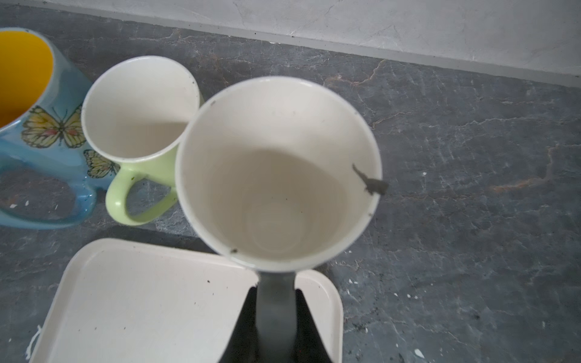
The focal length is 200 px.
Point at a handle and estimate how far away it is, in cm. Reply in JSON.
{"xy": [275, 292], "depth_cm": 7.3}
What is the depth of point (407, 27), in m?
0.29
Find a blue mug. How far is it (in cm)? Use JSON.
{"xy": [57, 136], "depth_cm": 14.8}
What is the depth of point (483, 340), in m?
0.20
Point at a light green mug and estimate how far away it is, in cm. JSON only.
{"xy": [142, 102], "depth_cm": 17.3}
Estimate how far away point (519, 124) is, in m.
0.27
